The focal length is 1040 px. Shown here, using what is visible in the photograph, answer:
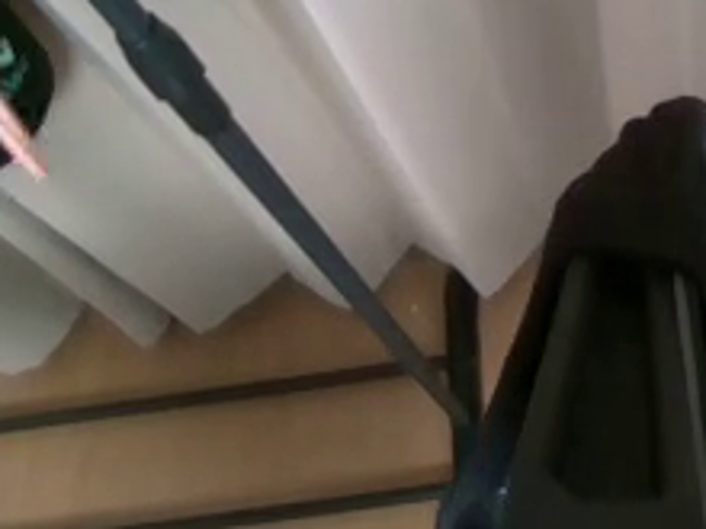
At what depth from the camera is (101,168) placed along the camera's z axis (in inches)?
45.80

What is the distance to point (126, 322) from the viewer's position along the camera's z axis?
1449 millimetres

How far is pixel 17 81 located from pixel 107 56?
0.07 meters

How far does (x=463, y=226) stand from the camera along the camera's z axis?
1233mm

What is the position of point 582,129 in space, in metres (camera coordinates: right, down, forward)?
(0.236, -0.140, 1.063)

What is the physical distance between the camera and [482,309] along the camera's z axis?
1.42 metres

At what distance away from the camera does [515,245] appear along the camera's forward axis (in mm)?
1349

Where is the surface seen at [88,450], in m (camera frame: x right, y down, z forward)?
(-0.336, 0.244, 1.523)

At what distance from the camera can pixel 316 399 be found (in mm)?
1449

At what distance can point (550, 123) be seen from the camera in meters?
1.10

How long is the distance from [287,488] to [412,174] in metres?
0.51

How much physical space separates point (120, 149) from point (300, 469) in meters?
0.49

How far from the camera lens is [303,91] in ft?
3.61

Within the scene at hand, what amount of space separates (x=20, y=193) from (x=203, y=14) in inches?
11.48

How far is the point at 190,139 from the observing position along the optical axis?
1.05 m

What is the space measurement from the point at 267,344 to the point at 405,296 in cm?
19.7

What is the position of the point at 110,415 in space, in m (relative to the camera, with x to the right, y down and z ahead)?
(-0.309, 0.199, 1.525)
